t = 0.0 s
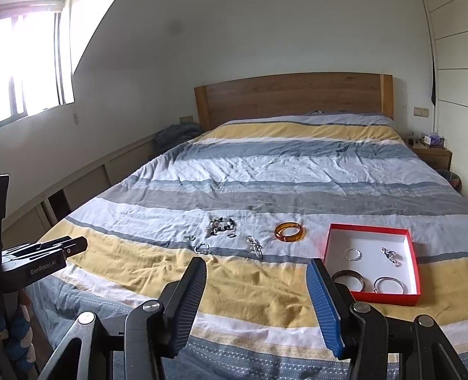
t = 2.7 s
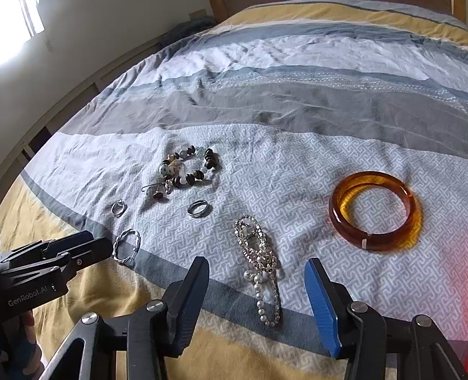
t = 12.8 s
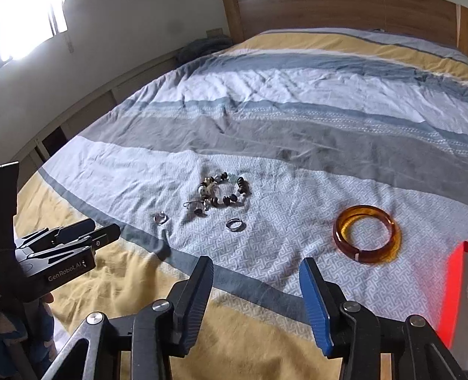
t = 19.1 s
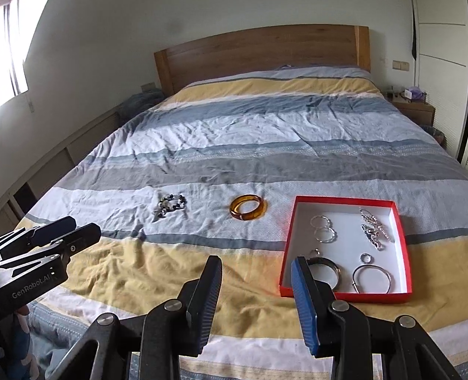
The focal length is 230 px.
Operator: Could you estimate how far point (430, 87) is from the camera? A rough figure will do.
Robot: The depth is 119 cm.
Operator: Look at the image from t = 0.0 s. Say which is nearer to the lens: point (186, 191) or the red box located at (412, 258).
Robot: The red box located at (412, 258).
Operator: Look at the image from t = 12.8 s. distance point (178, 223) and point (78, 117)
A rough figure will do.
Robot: Approximately 142 cm.
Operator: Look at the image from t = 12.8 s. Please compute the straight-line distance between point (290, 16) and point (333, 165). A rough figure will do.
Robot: About 157 cm apart.
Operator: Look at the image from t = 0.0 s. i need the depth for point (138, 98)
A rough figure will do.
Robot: 198 cm, roughly.
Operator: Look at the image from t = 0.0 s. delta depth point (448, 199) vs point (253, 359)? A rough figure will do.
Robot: 26 cm behind.
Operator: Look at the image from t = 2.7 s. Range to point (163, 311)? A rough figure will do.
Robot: About 7 cm.
